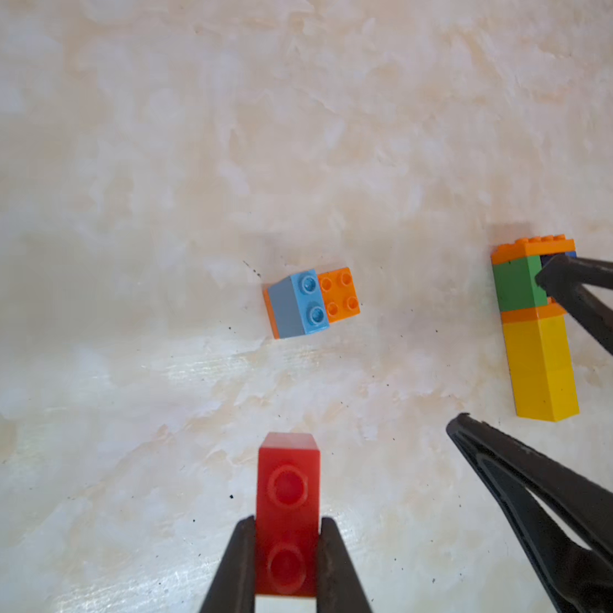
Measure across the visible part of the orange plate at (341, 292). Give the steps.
Physical span ~ 2.9 cm
Edges: (333, 271), (345, 318)
Span in pixels = sqrt((345 - 333)**2 + (318 - 271)**2) = 49 px
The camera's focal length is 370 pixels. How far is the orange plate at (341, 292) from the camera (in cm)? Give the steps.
Distance = focal length * physical span / span in pixels = 370 * 2.9 / 49 = 21.9 cm
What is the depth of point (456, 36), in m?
0.334
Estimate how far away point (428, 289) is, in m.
0.296
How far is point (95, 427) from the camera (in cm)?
20.1
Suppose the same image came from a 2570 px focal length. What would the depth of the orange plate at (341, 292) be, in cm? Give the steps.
Distance = focal length * physical span / span in pixels = 2570 * 2.9 / 49 = 152.1 cm
